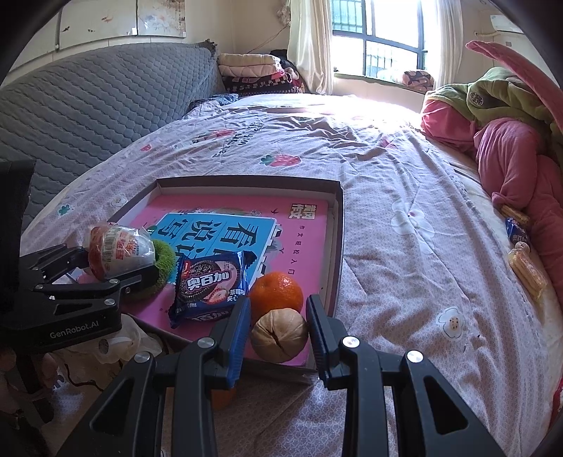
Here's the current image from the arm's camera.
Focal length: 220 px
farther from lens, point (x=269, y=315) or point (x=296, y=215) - Point (x=296, y=215).
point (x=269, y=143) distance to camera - 0.454 meters.
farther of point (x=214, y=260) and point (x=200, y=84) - Point (x=200, y=84).
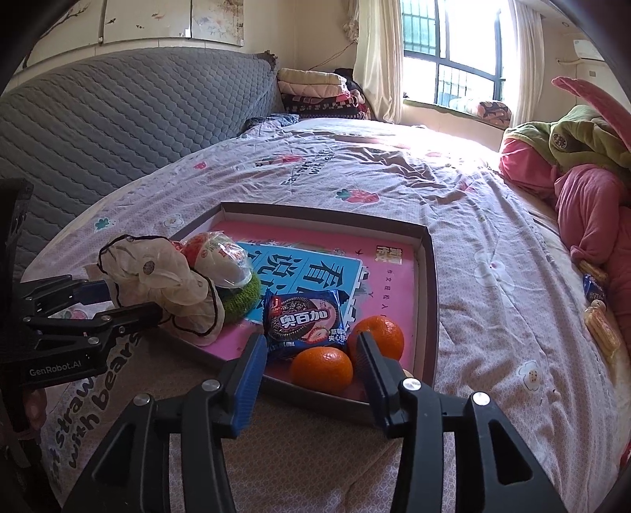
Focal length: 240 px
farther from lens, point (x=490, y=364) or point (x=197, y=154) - Point (x=197, y=154).
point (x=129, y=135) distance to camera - 0.545 meters.
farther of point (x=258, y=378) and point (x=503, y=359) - Point (x=503, y=359).
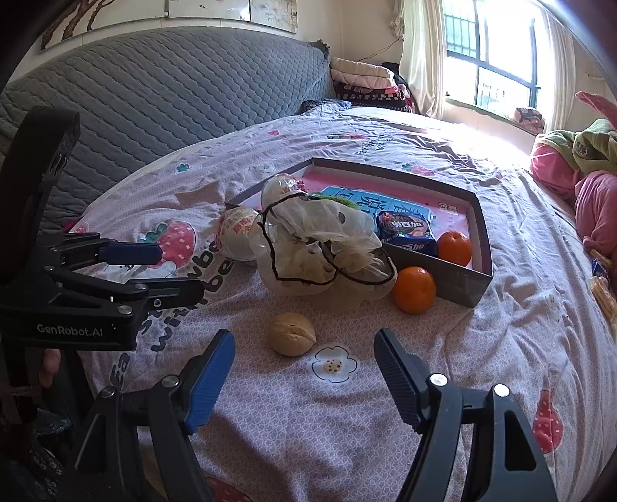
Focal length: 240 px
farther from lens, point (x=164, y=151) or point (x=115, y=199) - Point (x=164, y=151).
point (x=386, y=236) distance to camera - 0.220 meters.
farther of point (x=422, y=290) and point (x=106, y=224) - Point (x=106, y=224).
